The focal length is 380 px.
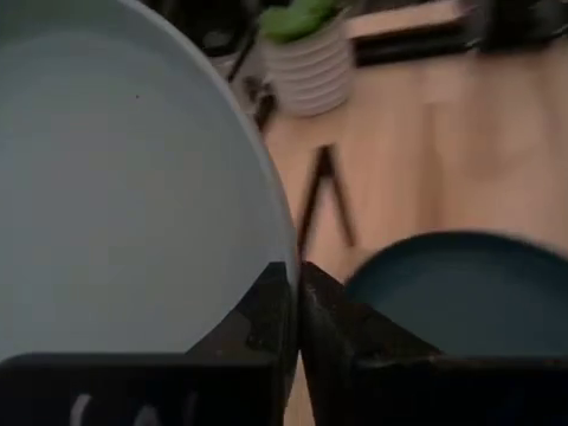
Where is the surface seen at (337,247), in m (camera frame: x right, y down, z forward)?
(0.062, 0.041, 0.449)

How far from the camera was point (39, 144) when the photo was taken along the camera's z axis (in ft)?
0.455

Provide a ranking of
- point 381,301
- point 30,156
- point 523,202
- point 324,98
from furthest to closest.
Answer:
point 324,98 > point 523,202 > point 381,301 > point 30,156

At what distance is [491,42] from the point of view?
596 millimetres

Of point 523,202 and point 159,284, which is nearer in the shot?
point 159,284

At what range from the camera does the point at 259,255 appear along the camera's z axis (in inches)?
4.82

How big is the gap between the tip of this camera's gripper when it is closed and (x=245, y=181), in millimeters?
35

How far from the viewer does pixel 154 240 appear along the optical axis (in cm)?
13.5

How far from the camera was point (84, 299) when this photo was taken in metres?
0.146

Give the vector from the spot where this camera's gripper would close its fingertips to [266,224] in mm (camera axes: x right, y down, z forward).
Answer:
(-9, -17, 9)

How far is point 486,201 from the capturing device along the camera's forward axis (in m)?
0.433

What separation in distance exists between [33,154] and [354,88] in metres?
0.578

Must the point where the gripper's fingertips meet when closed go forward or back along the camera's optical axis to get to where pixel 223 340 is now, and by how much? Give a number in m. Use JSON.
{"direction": "back", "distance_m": 0.047}

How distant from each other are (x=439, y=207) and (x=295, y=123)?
0.280 meters

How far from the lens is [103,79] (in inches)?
5.02

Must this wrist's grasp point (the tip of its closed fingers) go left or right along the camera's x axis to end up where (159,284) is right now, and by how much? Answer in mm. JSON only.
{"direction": "left", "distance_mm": 49}

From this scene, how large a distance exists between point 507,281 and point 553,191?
0.189m

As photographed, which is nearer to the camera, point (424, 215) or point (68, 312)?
point (68, 312)

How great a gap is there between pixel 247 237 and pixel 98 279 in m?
0.066

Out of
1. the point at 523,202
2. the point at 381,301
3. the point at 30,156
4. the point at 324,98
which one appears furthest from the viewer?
the point at 324,98

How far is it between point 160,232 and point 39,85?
0.228ft

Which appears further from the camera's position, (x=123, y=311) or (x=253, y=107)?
(x=253, y=107)

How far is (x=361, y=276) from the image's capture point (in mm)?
296

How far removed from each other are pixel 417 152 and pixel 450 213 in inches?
4.37

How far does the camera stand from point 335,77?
583 millimetres

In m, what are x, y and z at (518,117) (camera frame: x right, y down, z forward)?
(0.297, -0.121, 0.501)

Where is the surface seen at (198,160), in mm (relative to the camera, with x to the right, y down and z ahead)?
(-28, -17, 125)
